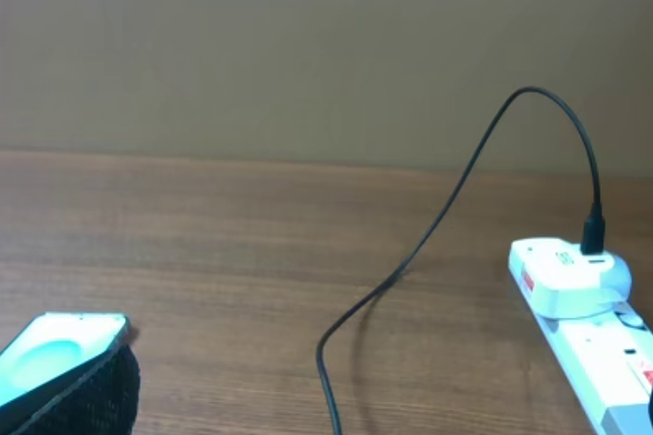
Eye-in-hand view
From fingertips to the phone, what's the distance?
13.7 inches

